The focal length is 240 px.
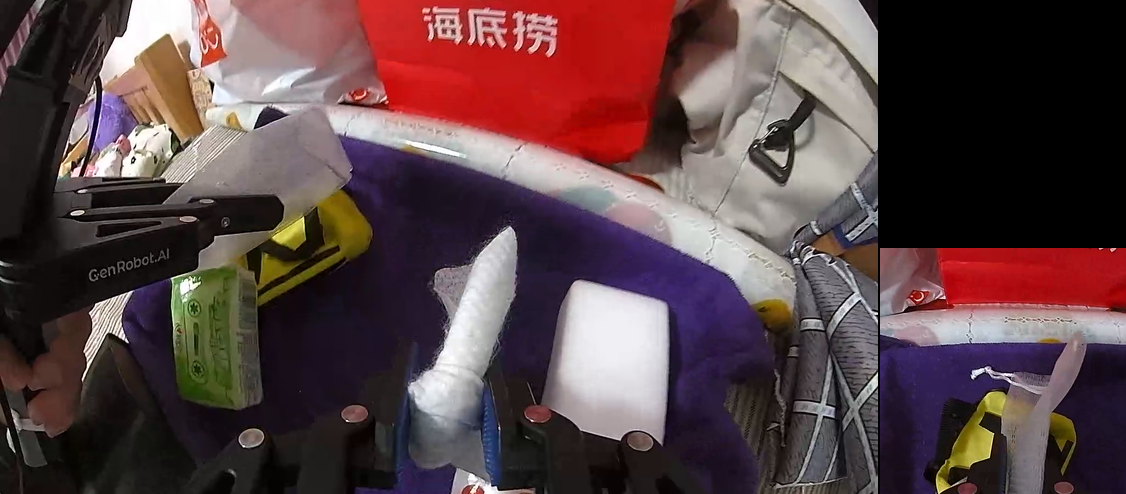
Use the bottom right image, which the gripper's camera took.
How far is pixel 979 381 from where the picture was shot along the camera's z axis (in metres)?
0.17

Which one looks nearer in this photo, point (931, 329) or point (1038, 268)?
point (931, 329)

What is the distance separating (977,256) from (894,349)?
0.11 meters

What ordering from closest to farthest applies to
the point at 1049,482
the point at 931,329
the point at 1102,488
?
the point at 1049,482
the point at 1102,488
the point at 931,329

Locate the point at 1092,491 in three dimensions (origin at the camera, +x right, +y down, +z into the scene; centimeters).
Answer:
(6.4, 8.6, 15.1)

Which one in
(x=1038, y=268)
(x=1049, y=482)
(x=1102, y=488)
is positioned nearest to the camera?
(x=1049, y=482)

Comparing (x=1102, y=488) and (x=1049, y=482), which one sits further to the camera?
(x=1102, y=488)

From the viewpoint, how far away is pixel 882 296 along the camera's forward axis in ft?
0.63

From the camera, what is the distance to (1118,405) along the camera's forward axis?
0.601ft

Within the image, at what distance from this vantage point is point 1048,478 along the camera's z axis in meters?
0.08

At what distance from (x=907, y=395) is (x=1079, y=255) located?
18.4cm

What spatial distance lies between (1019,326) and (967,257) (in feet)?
0.27

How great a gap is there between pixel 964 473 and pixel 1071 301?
7.55 inches

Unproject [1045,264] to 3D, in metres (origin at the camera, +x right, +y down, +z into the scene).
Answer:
(0.037, -0.097, 0.202)

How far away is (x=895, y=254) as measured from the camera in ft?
0.62

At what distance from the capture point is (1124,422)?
17.8 cm

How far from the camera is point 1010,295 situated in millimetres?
233

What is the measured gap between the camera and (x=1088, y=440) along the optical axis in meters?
0.17

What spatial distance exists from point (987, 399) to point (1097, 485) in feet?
0.34

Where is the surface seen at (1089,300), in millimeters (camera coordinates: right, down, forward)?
(89, -75, 236)

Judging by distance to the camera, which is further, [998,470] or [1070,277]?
[1070,277]

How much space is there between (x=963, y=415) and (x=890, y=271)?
149 mm

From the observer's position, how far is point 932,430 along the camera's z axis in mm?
164
